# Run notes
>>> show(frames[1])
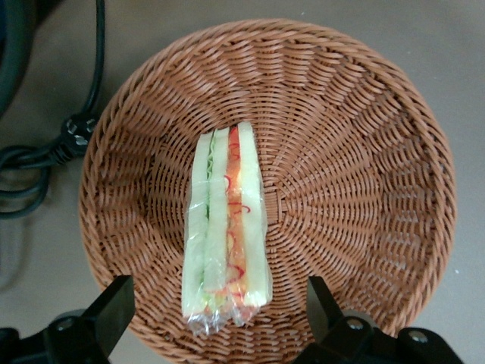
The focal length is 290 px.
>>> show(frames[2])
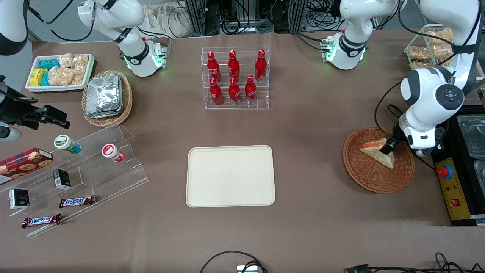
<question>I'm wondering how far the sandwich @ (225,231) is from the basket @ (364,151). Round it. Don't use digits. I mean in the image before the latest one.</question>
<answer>Fifteen centimetres.</answer>
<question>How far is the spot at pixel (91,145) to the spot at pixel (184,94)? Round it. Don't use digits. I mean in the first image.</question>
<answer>Nine centimetres.</answer>
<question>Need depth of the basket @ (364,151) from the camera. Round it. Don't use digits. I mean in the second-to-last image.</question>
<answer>Twenty-six centimetres.</answer>
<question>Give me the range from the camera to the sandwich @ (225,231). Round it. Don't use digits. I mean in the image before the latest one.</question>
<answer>Eighteen centimetres.</answer>
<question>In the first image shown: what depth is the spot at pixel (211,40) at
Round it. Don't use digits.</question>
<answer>Twenty-two centimetres.</answer>
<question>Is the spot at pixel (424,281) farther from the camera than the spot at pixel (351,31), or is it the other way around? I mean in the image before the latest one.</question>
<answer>The spot at pixel (351,31).</answer>
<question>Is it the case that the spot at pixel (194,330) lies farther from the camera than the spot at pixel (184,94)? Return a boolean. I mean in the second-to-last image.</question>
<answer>False</answer>
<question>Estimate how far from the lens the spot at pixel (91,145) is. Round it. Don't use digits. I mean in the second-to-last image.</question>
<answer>Twenty-three centimetres.</answer>
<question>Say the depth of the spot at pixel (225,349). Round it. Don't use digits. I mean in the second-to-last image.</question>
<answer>Twenty-six centimetres.</answer>
